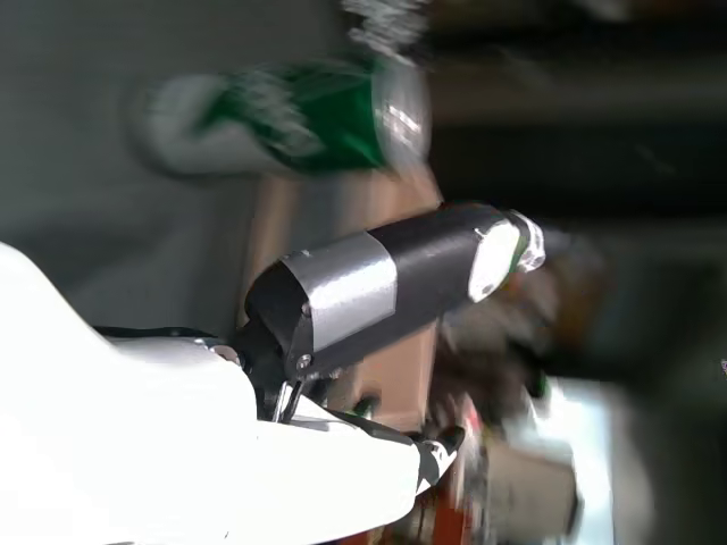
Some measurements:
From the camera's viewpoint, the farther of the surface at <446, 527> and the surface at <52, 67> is the surface at <446, 527>.
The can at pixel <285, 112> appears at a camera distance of 7.6 in.
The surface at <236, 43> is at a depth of 11.6 in.
